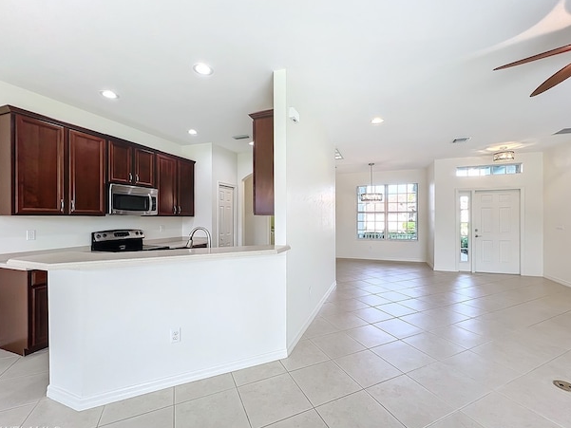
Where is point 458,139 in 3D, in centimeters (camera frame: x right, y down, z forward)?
(318, -138, 485)

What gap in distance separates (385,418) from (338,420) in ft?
1.03

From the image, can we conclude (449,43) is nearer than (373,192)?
Yes

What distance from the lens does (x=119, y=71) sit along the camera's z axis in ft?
8.80

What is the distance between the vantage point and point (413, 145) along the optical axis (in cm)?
533

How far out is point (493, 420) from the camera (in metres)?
1.72

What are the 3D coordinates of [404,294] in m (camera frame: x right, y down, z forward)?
(2.08, 1.41, 4.61)

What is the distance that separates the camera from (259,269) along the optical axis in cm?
247

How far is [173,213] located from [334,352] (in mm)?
3563

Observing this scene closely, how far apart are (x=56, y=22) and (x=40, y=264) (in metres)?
1.73

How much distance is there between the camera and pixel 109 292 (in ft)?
6.46

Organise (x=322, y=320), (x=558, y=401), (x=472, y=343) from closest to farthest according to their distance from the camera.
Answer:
(x=558, y=401) < (x=472, y=343) < (x=322, y=320)

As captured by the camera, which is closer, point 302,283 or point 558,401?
point 558,401

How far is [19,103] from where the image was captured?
9.93 ft

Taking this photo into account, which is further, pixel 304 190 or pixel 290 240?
pixel 304 190

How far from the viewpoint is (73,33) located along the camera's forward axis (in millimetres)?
2120

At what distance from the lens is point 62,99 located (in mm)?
3323

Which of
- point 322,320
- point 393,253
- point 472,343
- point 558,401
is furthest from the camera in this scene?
point 393,253

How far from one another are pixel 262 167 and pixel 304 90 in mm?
986

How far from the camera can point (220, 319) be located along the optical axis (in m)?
2.33

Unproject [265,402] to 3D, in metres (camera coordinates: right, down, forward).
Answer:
(-0.14, 1.37, 1.93)

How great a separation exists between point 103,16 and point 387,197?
25.4 feet

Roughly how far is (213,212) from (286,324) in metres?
3.21
